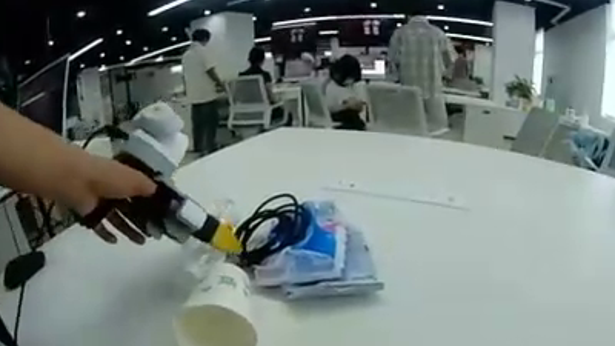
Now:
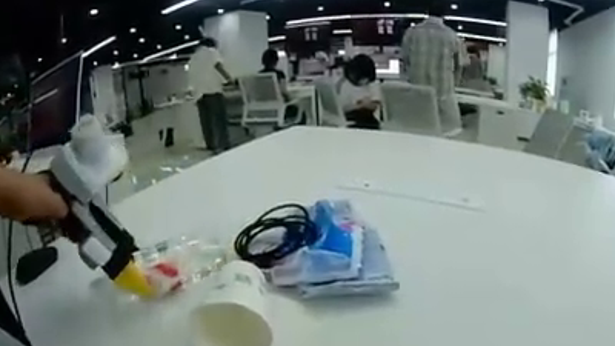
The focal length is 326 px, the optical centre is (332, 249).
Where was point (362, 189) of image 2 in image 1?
[347, 190]
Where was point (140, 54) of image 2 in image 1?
[127, 56]
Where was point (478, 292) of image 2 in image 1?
[465, 291]
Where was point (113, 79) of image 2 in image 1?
[99, 82]
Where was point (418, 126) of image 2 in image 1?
[405, 127]
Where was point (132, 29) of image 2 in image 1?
[119, 32]
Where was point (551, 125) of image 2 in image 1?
[537, 123]
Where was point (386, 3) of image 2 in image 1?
[373, 4]
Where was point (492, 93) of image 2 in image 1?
[478, 92]
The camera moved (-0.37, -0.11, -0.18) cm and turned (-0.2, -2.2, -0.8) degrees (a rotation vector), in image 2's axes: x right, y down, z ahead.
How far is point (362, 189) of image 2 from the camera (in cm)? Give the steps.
Match in image 1: (347, 190)
Lens distortion: small
Corrected for the turn = (347, 190) rotated by (0.2, 2.2, 0.8) degrees = (360, 189)
Shift in x = 360 - 362 = -2 px, too small to triangulate
Depth by eye: about 62.5 cm
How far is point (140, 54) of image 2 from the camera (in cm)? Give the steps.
Match in image 1: (127, 56)
Lens distortion: too large to triangulate
Depth by eye: about 449.9 cm
